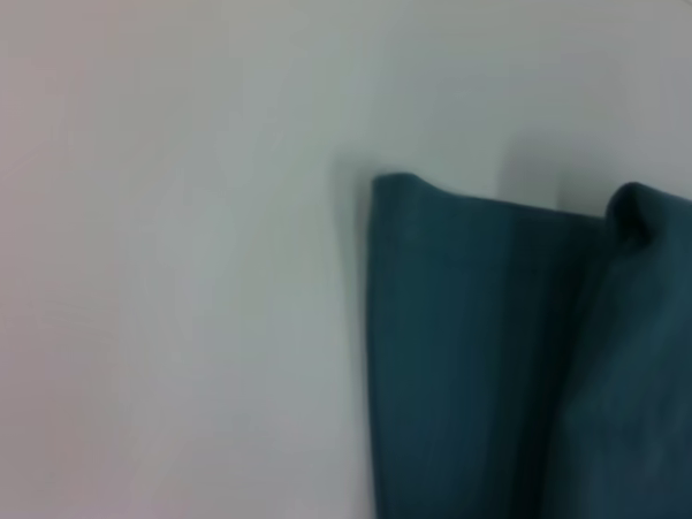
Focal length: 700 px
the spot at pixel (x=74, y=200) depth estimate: 17.2 centimeters.
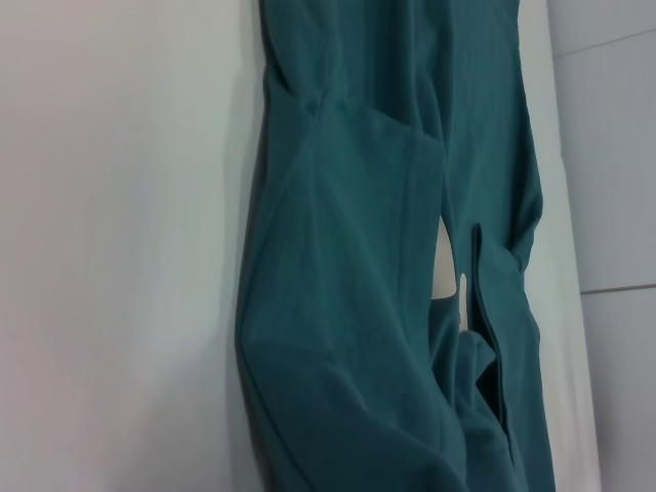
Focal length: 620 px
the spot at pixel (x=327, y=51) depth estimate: 24.1 centimeters.
